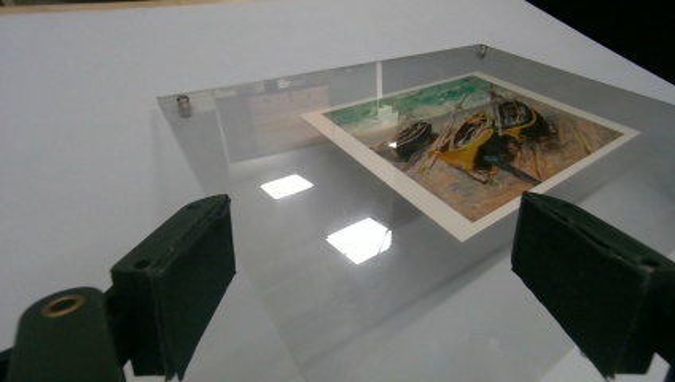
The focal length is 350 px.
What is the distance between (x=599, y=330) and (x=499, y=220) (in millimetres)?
86

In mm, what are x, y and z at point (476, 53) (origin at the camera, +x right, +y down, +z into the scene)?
(149, -148, 369)

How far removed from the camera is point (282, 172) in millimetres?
218

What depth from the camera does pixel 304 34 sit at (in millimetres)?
336

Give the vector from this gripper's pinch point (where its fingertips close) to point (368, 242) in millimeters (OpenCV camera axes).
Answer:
(8, 22, 83)

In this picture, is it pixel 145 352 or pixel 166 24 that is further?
pixel 166 24

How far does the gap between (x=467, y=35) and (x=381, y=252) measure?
0.325 m

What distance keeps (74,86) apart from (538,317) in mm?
325

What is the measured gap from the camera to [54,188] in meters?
0.184

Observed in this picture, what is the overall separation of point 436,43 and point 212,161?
27.9 cm

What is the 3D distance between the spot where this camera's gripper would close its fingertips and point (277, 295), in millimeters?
80

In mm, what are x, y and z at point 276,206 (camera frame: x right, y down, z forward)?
(-36, 9, 201)

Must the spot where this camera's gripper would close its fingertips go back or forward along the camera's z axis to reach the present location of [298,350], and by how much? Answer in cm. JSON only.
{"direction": "forward", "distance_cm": 4.0}

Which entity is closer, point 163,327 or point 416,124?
point 163,327

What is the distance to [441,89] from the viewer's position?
0.868ft

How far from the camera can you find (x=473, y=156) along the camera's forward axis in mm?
190

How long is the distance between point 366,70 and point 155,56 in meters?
0.175

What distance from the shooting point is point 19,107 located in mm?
215

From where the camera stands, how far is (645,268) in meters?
0.060

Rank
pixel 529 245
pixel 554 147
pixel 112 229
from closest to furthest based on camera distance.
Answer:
1. pixel 529 245
2. pixel 112 229
3. pixel 554 147

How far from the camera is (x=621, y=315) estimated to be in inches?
2.50

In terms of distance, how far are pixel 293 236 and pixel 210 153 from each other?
7.9 centimetres

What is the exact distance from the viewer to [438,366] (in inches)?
6.27

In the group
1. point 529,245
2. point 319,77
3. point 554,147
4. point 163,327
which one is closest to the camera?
point 163,327

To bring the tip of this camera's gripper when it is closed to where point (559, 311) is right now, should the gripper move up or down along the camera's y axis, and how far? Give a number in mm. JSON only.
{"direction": "down", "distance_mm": 20}

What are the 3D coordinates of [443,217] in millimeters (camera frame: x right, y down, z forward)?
(46, 11, 150)

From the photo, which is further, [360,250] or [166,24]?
[166,24]
